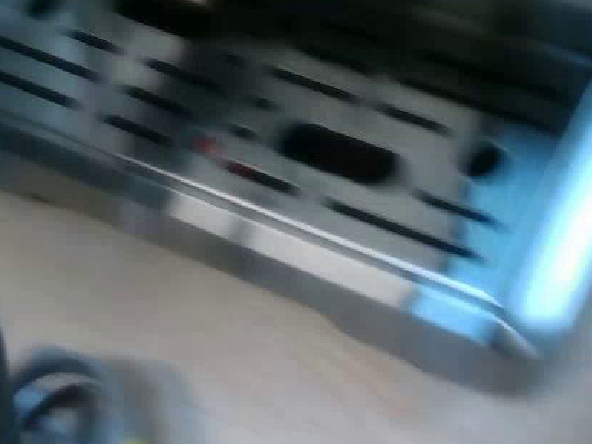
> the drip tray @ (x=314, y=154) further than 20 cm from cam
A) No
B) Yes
B) Yes
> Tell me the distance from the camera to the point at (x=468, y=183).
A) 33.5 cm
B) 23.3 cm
A) 33.5 cm
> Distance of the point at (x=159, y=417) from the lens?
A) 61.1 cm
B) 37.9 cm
B) 37.9 cm
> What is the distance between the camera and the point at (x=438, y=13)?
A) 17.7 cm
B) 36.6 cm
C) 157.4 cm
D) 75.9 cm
B) 36.6 cm
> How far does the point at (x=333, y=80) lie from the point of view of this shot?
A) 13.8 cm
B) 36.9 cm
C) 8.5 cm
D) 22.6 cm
B) 36.9 cm
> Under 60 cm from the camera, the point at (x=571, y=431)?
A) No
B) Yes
B) Yes
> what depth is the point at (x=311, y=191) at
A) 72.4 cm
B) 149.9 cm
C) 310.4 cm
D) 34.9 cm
D) 34.9 cm
